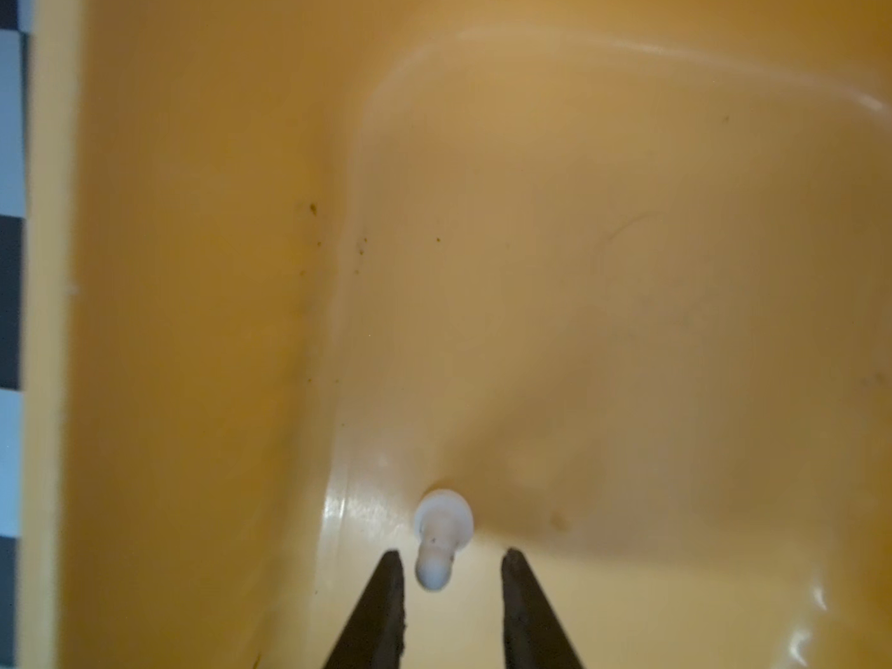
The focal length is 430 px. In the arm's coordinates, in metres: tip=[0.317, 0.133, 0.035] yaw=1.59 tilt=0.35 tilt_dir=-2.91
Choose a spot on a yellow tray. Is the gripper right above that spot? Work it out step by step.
Yellow tray: pixel (185, 301)
Where the gripper would land: (444, 575)
Offset right in the image ≈ -0.037 m
Offset up in the image ≈ 0.058 m
Image right, in the arm's axes = (cos(yaw), sin(yaw)) = (cos(1.59), sin(1.59)) = (-0.019, 1.000)
Image up, in the arm's axes = (-sin(yaw), cos(yaw)) = (-1.000, -0.019)
Move = offset right × image right + offset up × image up = -0.037 × (-0.019, 1.000) + 0.058 × (-1.000, -0.019) = (-0.057, -0.038) m
Goal = tip + move = (0.317, 0.133) + (-0.057, -0.038) = (0.260, 0.095) m
Length of the move = √((-0.057)² + (-0.038)²) = 0.069 m
Lined up (within 0.02 m)? 0.069 ≥ 0.02, so no
